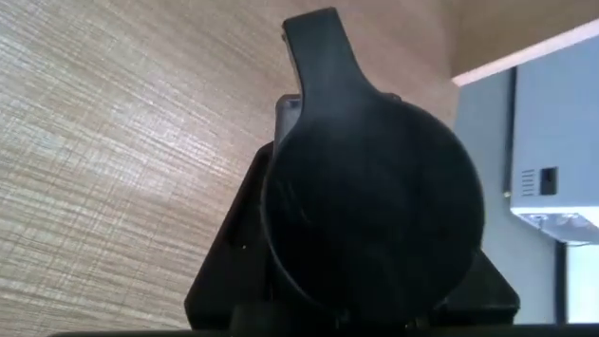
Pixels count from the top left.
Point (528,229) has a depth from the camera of 1.866 m.
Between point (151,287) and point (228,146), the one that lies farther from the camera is point (228,146).
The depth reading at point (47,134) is 0.145 m.
